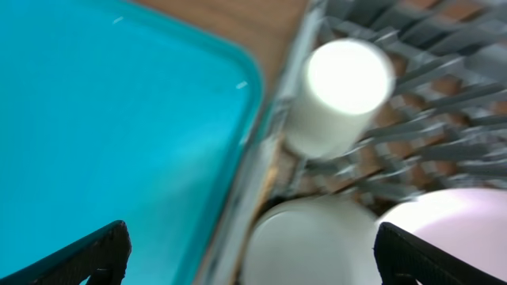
1. Would you say the tray at (131, 99) is left or right of the gripper? Use a full sentence.
In the photo, the tray at (131, 99) is found to the left of the gripper.
2. The tray at (131, 99) — how far ahead of the fingertips along the approach axis? Use a full sentence.
The fingertips would come level with the tray at (131, 99) after a forward move of 18.5 centimeters.
